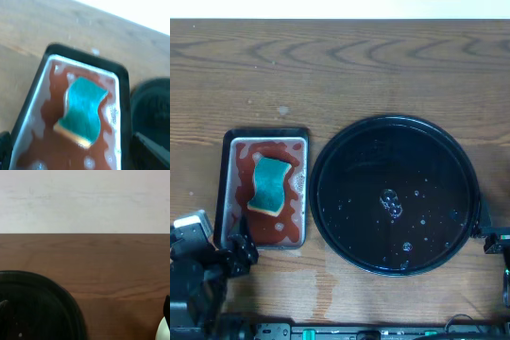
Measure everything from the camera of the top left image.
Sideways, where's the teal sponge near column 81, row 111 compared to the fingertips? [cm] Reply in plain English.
1.9 cm right, roughly.
